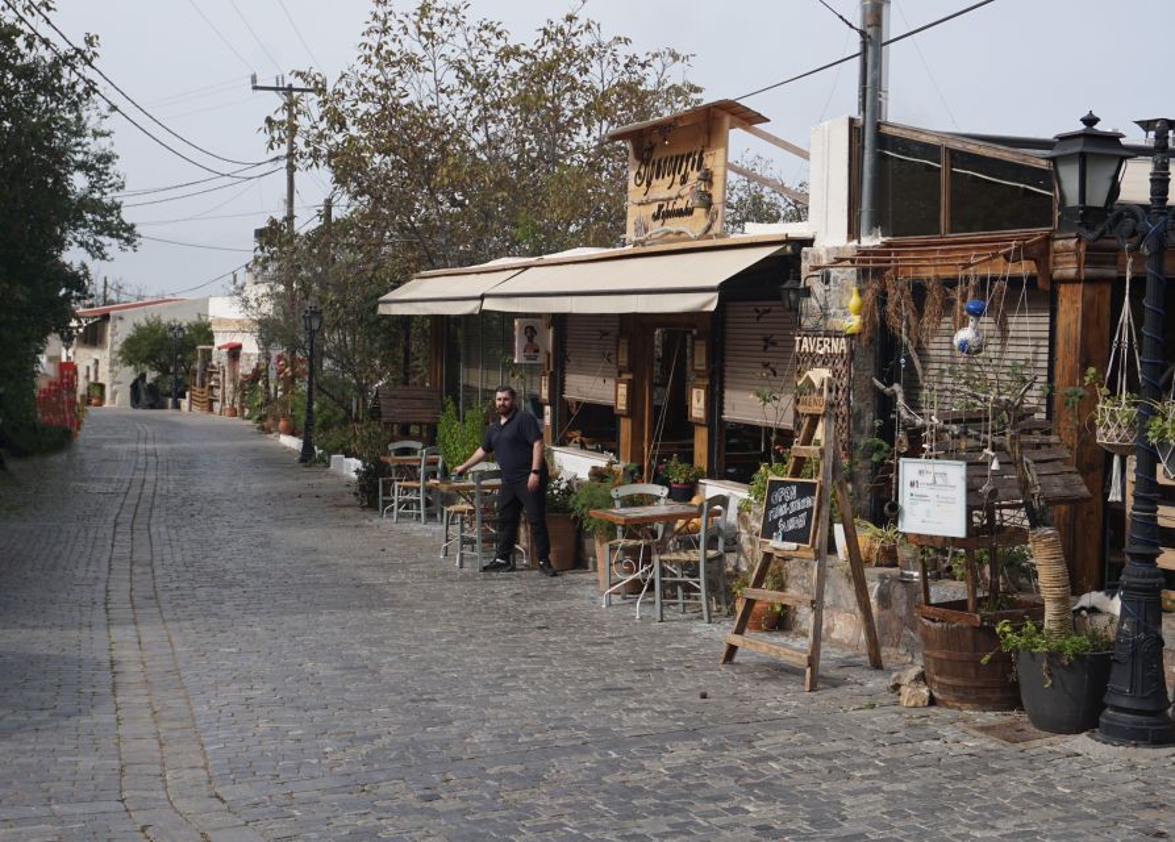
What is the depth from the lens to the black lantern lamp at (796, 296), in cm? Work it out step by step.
Opposite edges: (806, 283), (784, 308)
Physical size parallel to the image plane ≈ 25.8 cm
Size in pixels = √((806 - 784)² + (308 - 283)²) = 33 px
Focal length ≈ 1340 px
Distance = focal length · physical size / size in pixels = 1340 · 25.8 / 33 = 1047.6 cm
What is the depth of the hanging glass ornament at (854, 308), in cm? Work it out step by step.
Opposite edges: (855, 287), (852, 335)
Physical size parallel to the image plane ≈ 35.3 cm
Size in pixels = √((855 - 852)² + (335 - 287)²) = 48 px
Distance = focal length · physical size / size in pixels = 1340 · 35.3 / 48 = 985.5 cm
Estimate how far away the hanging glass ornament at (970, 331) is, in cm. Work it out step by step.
Opposite edges: (970, 299), (967, 355)
Physical size parallel to the image plane ≈ 35.3 cm
Size in pixels = √((970 - 967)² + (355 - 299)²) = 56 px
Distance = focal length · physical size / size in pixels = 1340 · 35.3 / 56 = 844.7 cm
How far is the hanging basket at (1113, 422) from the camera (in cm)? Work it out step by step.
Opposite edges: (1116, 396), (1116, 453)
Physical size parallel to the image plane ≈ 31.5 cm
Size in pixels = 453 - 396 = 57 px
Distance = focal length · physical size / size in pixels = 1340 · 31.5 / 57 = 740.5 cm
